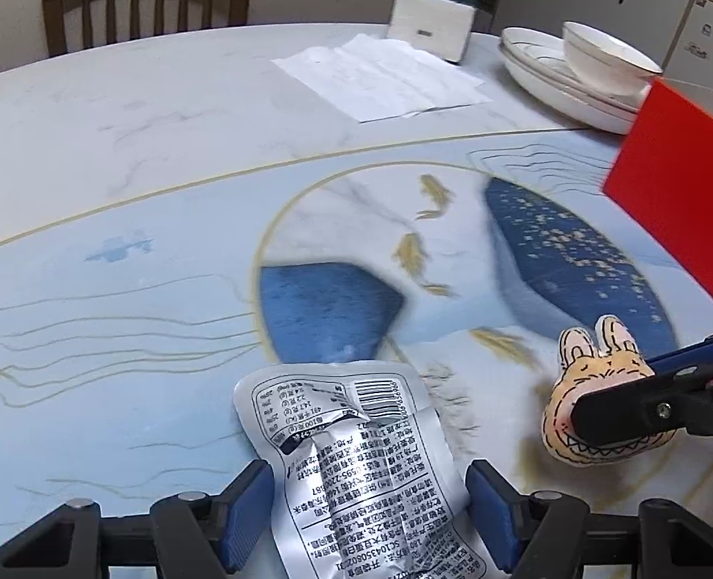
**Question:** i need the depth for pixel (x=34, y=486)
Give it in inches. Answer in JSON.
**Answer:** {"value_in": 6.1}

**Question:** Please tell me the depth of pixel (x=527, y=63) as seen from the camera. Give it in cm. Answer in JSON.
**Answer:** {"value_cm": 45.3}

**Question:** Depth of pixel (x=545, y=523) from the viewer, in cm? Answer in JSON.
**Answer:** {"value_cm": 8.8}

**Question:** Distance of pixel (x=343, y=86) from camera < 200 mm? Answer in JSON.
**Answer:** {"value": false}

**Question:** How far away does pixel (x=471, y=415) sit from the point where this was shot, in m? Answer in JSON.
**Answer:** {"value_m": 0.209}

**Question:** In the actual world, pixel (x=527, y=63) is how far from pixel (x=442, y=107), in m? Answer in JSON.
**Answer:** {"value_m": 0.114}

